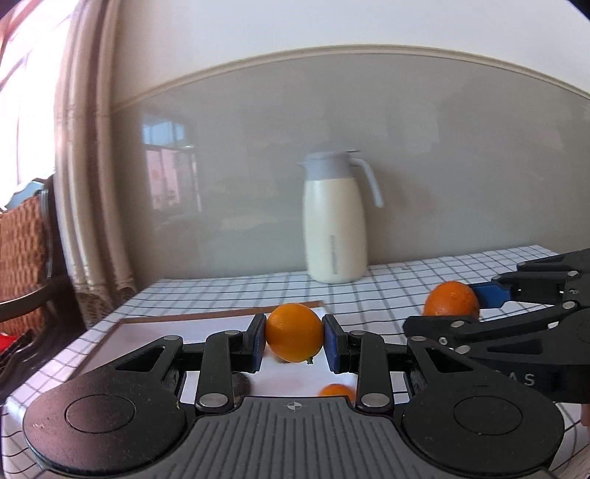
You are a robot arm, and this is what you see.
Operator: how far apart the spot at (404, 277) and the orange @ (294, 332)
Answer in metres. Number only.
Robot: 0.485
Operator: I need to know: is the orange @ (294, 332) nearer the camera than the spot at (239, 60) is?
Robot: yes
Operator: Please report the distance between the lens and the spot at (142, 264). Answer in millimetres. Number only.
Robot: 741
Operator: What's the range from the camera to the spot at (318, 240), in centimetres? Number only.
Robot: 56.1
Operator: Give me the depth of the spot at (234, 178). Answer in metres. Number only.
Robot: 0.660
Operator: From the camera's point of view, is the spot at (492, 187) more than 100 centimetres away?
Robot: no
